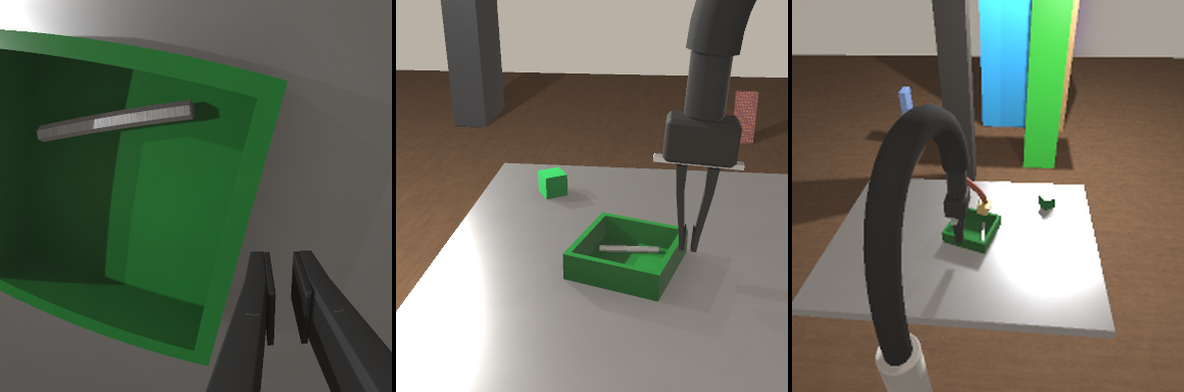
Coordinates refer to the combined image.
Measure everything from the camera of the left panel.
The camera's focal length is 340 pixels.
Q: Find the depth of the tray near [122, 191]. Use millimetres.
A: 160 millimetres.
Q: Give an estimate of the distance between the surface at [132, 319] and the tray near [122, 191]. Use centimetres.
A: 6.1 centimetres.
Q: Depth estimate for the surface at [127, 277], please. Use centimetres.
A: 17.6 centimetres.
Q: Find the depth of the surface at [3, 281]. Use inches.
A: 6.0 inches.
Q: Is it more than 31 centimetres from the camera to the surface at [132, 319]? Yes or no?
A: No.
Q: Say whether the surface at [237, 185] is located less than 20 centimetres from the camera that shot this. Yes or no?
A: Yes.
